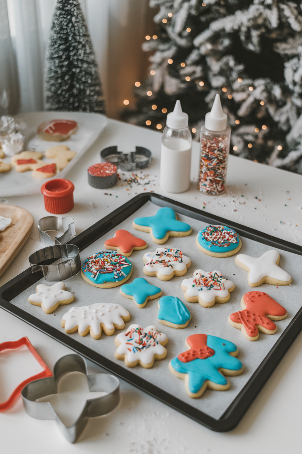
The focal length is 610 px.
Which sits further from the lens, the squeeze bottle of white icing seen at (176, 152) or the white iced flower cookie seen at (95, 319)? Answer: the squeeze bottle of white icing
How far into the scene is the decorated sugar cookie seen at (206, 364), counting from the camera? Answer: 694 millimetres
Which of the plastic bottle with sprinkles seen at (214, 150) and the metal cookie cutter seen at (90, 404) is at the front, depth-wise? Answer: the metal cookie cutter
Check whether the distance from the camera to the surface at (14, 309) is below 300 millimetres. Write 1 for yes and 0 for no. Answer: 0
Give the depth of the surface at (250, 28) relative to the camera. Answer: 1160 millimetres
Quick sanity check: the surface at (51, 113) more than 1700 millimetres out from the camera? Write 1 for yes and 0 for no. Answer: 0
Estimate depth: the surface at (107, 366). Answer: 690 millimetres
